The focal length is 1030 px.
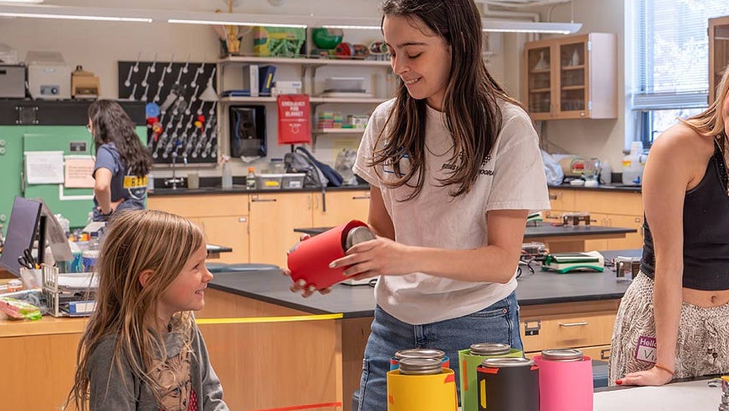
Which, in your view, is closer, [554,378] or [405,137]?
[554,378]

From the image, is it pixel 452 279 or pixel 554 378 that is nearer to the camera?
pixel 554 378

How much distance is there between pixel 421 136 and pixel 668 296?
623mm

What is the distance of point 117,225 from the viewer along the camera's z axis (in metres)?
2.10

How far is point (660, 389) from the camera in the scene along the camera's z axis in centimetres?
201

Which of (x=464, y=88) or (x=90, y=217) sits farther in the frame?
(x=90, y=217)

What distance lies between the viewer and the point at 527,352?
3.51 m

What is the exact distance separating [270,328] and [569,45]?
665 centimetres

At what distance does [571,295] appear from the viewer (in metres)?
3.58

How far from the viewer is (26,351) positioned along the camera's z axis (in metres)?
3.22

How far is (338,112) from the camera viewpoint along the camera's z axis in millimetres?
9660

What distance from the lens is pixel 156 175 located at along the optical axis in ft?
29.2

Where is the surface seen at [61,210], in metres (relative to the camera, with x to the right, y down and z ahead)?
(-2.31, 0.04, 7.88)

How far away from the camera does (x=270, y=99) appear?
9.09 metres

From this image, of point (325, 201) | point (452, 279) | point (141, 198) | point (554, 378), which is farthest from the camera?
point (325, 201)

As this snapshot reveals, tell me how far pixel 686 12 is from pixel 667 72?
0.54 meters

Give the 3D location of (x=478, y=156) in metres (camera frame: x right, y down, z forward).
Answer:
(0.21, -0.09, 1.93)

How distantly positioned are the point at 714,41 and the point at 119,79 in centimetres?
487

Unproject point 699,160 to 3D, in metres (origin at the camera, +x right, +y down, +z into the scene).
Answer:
(0.69, -0.09, 2.13)

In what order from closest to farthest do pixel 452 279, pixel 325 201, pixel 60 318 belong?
pixel 452 279 → pixel 60 318 → pixel 325 201

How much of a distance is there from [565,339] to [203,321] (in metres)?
1.26

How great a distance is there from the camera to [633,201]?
7977 mm

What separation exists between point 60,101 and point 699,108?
5.19m
